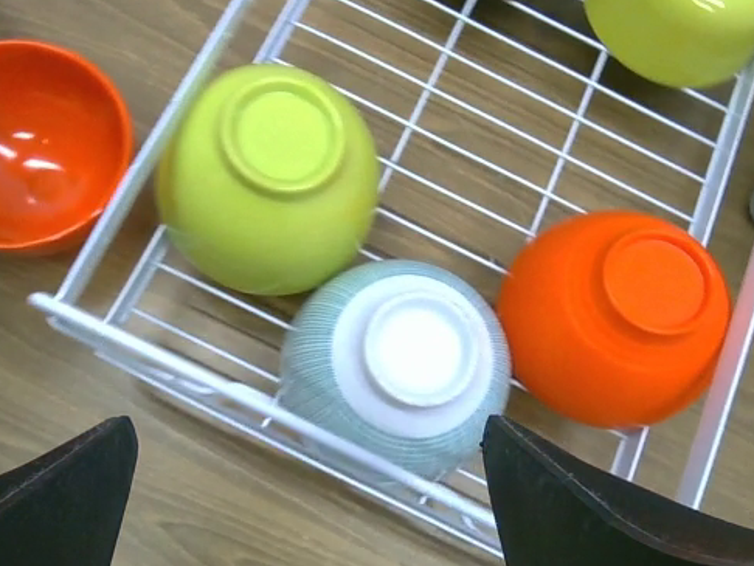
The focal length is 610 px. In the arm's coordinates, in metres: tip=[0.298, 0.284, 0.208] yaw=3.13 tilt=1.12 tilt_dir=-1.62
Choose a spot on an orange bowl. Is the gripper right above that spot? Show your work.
Orange bowl: at (25, 189)
Where the gripper would land: (290, 473)
Gap right in the image ≈ -0.144 m
Gap up in the image ≈ 0.147 m
Image right, in the arm's axes = (cos(yaw), sin(yaw)) = (cos(3.13), sin(3.13)) = (-1.000, 0.012)
Image up, in the arm's axes = (-sin(yaw), cos(yaw)) = (-0.012, -1.000)
Move = gap right × image right + gap up × image up = -0.144 × (-1.000, 0.012) + 0.147 × (-0.012, -1.000) = (0.142, -0.149) m
Goal = tip + move = (0.298, 0.284) + (0.142, -0.149) = (0.440, 0.135) m
Length of the move = √(0.142² + (-0.149)²) = 0.206 m
Lined up (within 0.02 m)? 0.206 ≥ 0.02, so no
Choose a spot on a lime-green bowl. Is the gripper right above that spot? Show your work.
Lime-green bowl: at (688, 31)
Where the gripper would land: (290, 473)
Gap right in the image ≈ 0.211 m
Gap up in the image ≈ 0.230 m
Image right, in the arm's axes = (cos(yaw), sin(yaw)) = (cos(3.13), sin(3.13)) = (-1.000, 0.012)
Image up, in the arm's axes = (-sin(yaw), cos(yaw)) = (-0.012, -1.000)
Move = gap right × image right + gap up × image up = 0.211 × (-1.000, 0.012) + 0.230 × (-0.012, -1.000) = (-0.214, -0.227) m
Goal = tip + move = (0.298, 0.284) + (-0.214, -0.227) = (0.084, 0.057) m
Length of the move = √((-0.214)² + (-0.227)²) = 0.312 m
Lined up (within 0.02 m)? 0.312 ≥ 0.02, so no
